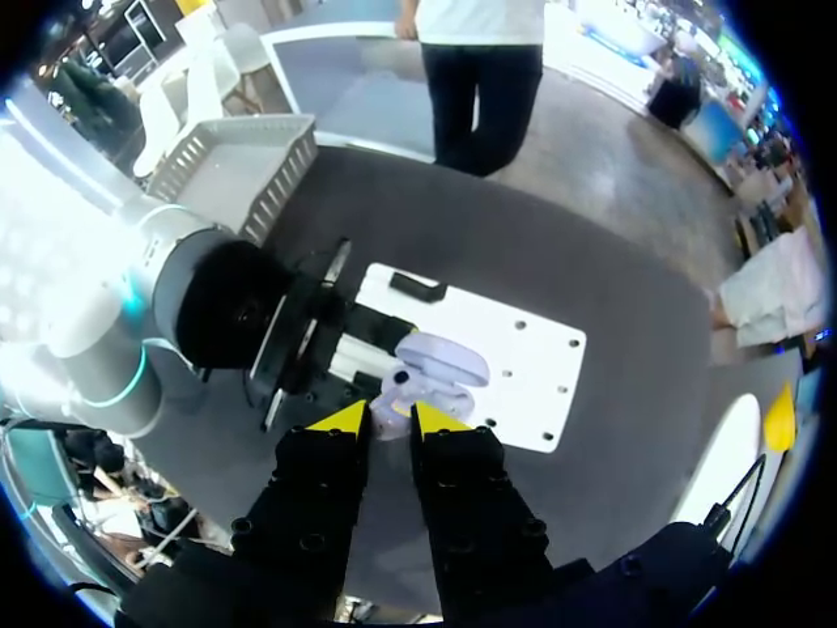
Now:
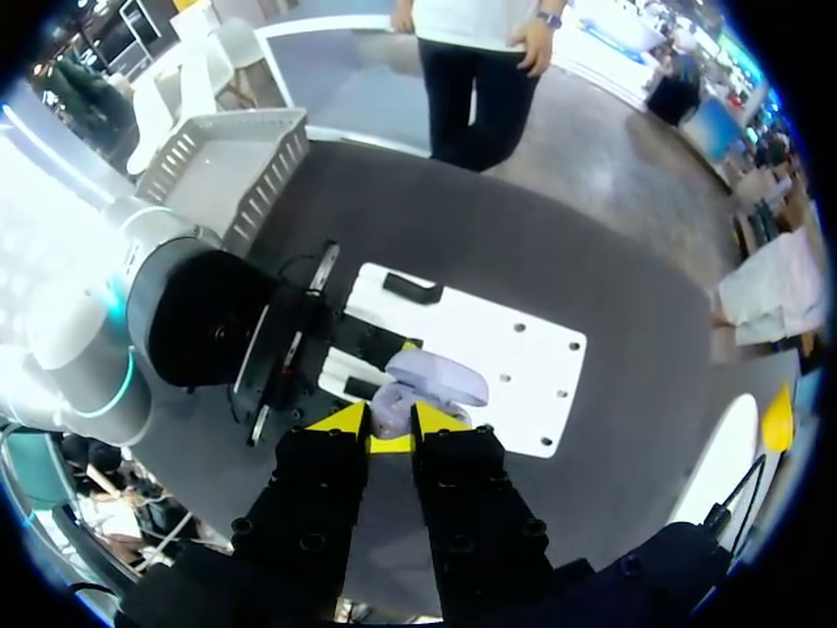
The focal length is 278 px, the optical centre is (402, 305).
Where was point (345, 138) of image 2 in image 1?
[351, 143]
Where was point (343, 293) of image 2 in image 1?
[352, 290]
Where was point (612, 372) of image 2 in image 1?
[612, 369]
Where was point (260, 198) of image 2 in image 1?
[271, 200]
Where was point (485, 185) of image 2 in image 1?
[488, 189]
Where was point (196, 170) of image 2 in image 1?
[205, 174]
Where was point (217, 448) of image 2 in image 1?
[224, 443]
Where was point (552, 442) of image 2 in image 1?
[553, 437]
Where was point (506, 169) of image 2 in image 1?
[508, 174]
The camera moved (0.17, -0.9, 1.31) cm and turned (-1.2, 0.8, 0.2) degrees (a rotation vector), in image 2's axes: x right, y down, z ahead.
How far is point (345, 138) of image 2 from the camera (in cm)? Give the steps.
In image 1: (351, 143)
Lens distortion: too large to triangulate
Depth by eye ~ 127.4 cm
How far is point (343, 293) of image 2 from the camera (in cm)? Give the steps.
In image 1: (352, 290)
Lens distortion: small
Corrected for the turn = (352, 290) rotated by (1.2, -0.8, -0.2) degrees = (348, 284)
Shift in y = 284 - 293 = -9 px, too small to triangulate
Depth by eye ~ 32.3 cm
